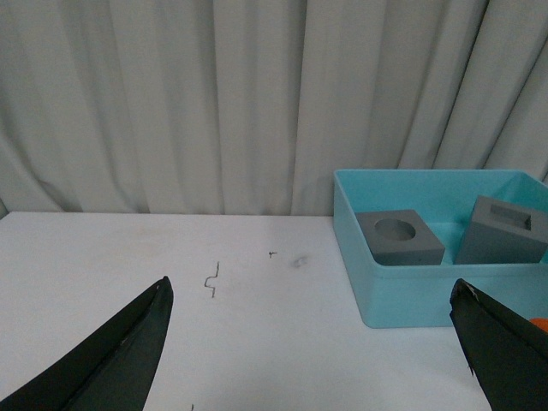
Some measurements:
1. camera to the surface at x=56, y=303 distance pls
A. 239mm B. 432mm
B
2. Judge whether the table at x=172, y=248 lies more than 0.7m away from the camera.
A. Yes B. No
B
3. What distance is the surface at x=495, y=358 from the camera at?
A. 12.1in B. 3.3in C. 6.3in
B
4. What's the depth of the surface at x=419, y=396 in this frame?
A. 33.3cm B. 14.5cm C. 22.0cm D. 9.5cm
A
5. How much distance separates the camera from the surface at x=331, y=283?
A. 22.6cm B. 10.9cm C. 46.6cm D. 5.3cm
C
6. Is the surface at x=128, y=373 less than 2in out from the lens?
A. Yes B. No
B
